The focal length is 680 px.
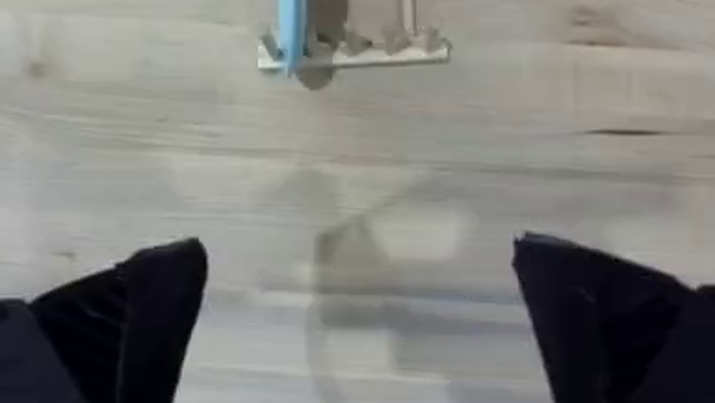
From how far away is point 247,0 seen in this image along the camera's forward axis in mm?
467

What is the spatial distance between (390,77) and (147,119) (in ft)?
0.56

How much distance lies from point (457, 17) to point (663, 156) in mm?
169

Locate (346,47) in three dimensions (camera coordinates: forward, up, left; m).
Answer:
(0.450, 0.102, 0.007)

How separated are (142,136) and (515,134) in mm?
255

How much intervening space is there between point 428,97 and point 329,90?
6.7cm

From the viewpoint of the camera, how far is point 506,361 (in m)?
0.46

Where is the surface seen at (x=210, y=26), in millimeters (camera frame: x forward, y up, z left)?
(467, 120, 101)

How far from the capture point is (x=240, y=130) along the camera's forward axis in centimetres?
46.5

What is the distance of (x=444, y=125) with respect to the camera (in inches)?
18.24

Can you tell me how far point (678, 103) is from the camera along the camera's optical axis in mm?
461

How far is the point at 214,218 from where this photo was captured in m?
0.47

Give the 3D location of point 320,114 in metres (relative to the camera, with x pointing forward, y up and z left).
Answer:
(0.465, 0.060, 0.025)

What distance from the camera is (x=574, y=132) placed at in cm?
46.2

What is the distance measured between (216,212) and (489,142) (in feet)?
0.63

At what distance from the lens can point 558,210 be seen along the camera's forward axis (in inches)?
18.15

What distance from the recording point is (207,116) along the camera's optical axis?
466 mm

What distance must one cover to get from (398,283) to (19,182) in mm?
269
